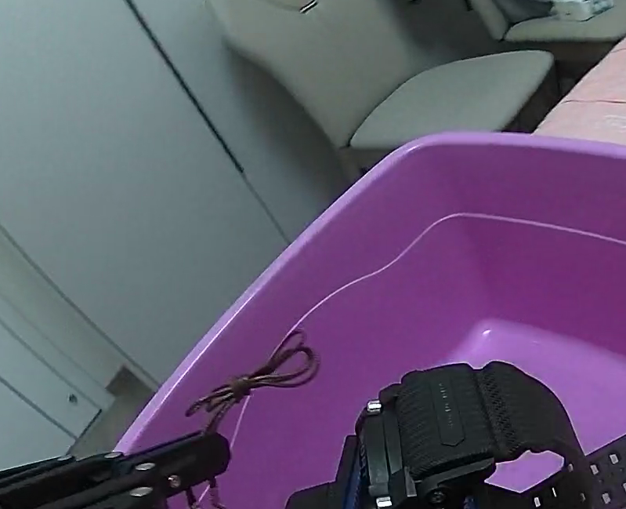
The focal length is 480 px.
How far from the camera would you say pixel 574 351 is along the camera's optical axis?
0.345 meters

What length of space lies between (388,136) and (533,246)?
0.681 meters

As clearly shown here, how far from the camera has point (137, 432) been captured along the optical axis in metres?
0.255

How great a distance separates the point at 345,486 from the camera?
89mm

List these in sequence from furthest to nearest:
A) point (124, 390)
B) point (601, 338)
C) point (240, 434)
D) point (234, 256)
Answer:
1. point (124, 390)
2. point (234, 256)
3. point (601, 338)
4. point (240, 434)

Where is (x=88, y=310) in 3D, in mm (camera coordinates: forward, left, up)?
(1052, 536, -109)

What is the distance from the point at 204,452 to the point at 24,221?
3.196ft

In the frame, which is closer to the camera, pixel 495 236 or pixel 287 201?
pixel 495 236

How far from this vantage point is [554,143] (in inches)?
10.71

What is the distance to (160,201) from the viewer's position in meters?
1.100

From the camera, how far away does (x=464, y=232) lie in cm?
37.4

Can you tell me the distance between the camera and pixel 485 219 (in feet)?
1.153

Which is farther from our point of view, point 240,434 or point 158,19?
point 158,19

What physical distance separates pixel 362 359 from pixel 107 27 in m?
0.982

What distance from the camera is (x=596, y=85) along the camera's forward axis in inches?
26.18

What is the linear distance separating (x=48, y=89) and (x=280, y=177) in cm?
63.8

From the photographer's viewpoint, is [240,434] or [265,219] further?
[265,219]

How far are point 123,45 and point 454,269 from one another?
3.097 feet

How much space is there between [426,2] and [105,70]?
1004 millimetres

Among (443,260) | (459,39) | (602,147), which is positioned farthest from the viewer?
(459,39)

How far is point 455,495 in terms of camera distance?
0.275 feet

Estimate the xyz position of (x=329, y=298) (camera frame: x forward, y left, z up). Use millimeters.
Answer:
(330, -11, -30)

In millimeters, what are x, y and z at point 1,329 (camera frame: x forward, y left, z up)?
(1397, 1090, -193)
